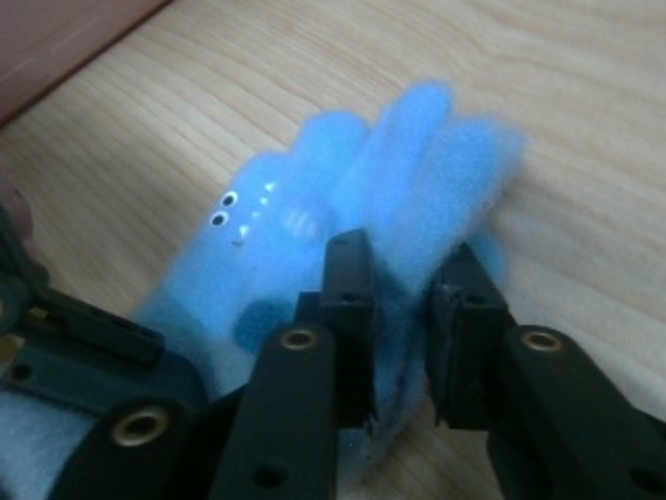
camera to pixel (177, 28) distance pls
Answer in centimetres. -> 20 cm
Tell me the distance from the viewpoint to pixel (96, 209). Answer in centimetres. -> 16 cm
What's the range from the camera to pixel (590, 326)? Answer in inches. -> 4 in
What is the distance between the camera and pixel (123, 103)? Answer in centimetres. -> 18 cm
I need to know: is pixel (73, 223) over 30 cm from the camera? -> no
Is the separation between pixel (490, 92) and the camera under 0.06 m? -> no
